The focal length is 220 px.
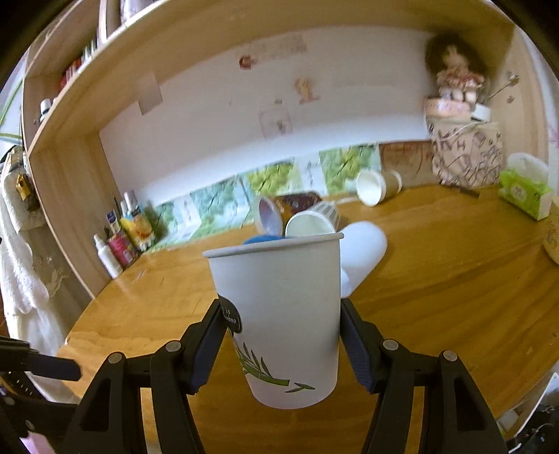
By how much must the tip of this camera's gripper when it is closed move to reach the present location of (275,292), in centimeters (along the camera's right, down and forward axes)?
(-0.4, -2.0, -5.2)

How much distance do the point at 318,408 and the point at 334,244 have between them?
5.52 inches

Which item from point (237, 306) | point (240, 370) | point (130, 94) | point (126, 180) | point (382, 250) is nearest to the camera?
point (237, 306)

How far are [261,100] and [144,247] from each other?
52.5 centimetres

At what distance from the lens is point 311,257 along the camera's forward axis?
3.12 inches

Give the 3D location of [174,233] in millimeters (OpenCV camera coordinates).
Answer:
(-337, -40, 610)

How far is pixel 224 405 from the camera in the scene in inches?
6.02

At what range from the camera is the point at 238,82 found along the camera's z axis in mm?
401

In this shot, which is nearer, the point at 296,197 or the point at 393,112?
the point at 296,197

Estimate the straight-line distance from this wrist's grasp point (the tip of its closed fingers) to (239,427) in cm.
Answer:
12.4

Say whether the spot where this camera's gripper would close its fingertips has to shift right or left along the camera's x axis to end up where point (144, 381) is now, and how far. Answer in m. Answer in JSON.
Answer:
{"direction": "left", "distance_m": 0.054}

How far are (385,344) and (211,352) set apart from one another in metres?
0.074

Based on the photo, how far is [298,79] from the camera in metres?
0.393

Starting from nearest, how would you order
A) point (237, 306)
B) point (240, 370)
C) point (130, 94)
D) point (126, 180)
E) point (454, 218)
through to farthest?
point (237, 306)
point (240, 370)
point (454, 218)
point (130, 94)
point (126, 180)

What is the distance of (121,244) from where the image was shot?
1.608ft

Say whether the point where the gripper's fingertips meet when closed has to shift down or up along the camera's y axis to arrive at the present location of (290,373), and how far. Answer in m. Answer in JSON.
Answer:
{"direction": "down", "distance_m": 0.019}

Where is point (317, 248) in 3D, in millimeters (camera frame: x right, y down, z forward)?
(13, 1, 80)

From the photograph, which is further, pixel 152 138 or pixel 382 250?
pixel 152 138

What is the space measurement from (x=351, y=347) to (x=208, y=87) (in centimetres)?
58.7

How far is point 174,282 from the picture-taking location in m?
0.364

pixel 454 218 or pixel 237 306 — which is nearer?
pixel 237 306

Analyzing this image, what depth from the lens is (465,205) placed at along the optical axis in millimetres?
307

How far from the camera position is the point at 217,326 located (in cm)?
9.3

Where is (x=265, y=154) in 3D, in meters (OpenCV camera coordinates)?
(-0.044, -0.227, 0.500)

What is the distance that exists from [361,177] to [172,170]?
0.491m

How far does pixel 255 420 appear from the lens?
13.7 centimetres

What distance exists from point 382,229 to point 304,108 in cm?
33.7
